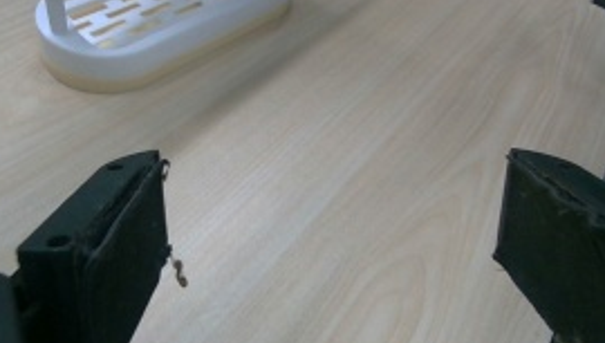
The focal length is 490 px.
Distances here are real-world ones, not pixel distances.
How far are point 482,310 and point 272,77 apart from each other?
158 millimetres

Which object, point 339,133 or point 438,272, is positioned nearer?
point 438,272

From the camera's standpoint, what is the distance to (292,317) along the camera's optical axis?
0.189 m

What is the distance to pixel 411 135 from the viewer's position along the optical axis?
0.266m

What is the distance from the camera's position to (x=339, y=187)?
0.233m

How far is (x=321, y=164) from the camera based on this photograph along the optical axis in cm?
23.9

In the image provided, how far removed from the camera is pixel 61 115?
22.4 centimetres

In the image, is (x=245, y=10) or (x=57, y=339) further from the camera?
(x=245, y=10)

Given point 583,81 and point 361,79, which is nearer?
point 361,79

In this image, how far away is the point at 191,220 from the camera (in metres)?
0.205

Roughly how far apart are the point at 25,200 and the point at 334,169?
0.445 feet

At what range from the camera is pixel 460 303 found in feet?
0.683

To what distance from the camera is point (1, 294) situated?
6.3cm

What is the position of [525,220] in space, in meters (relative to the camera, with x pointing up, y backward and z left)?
(-0.008, -0.077, -0.035)

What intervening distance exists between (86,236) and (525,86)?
0.314m

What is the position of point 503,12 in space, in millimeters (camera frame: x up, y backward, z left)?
(126, -377, -158)

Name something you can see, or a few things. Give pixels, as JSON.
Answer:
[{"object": "rack", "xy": [169, 14]}]

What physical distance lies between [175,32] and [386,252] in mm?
147
